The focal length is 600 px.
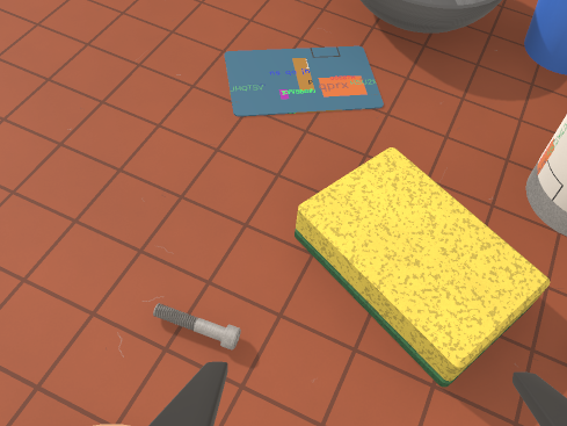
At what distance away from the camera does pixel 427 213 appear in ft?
0.885

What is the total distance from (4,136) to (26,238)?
0.066 metres

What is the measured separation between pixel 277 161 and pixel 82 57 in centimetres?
13.3

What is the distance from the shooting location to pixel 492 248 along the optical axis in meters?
0.260

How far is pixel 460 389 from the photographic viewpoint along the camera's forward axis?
0.248 m

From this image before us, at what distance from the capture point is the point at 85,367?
0.243 m

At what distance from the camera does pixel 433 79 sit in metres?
0.360

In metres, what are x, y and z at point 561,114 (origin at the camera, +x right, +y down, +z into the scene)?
(0.164, -0.058, 0.351)

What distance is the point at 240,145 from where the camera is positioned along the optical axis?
318mm

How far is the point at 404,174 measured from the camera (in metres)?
0.282

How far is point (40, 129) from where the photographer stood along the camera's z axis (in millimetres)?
315

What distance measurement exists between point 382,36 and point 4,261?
0.833 feet

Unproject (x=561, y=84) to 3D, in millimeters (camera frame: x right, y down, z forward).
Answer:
(172, -80, 367)
